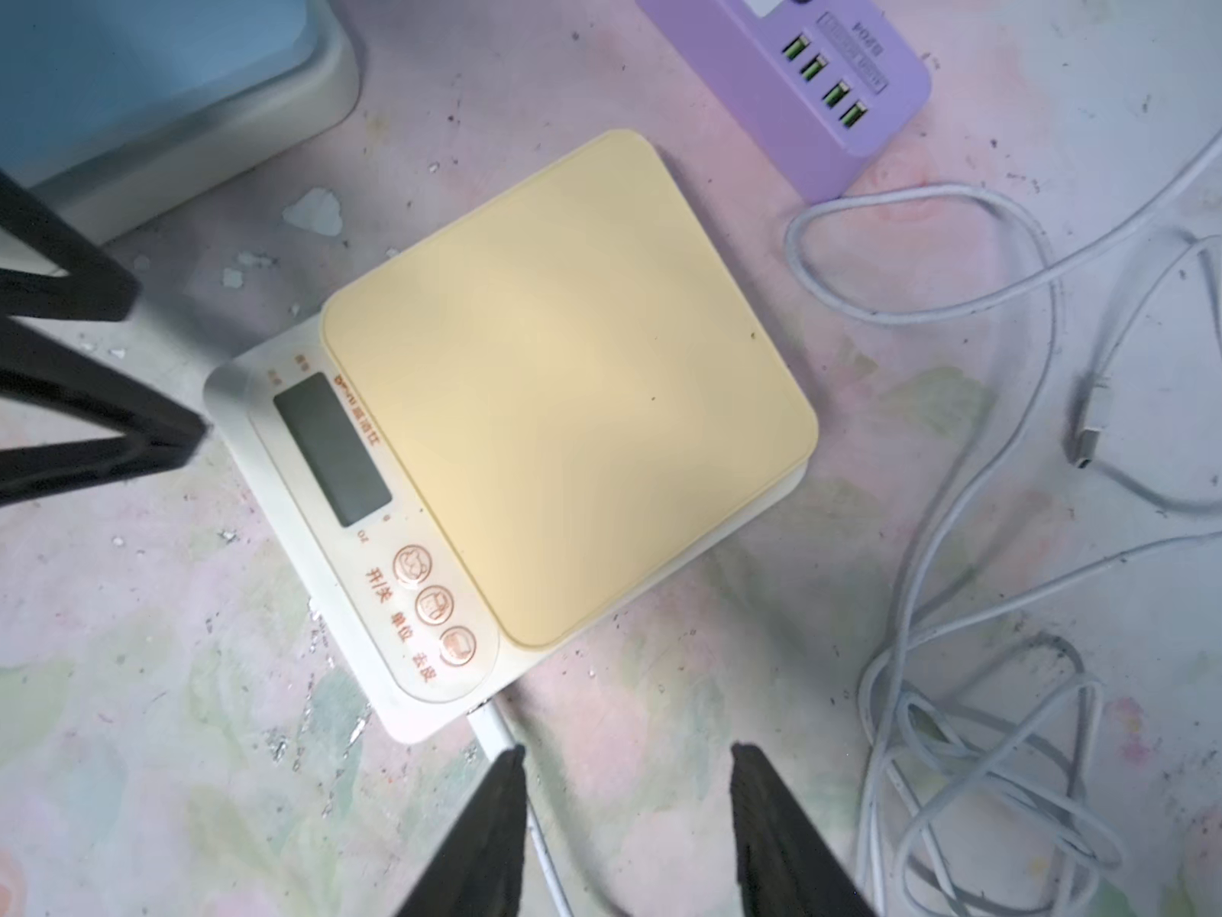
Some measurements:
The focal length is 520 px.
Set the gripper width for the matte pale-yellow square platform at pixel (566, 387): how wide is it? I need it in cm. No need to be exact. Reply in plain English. The matte pale-yellow square platform at pixel (566, 387) is roughly 17cm across.
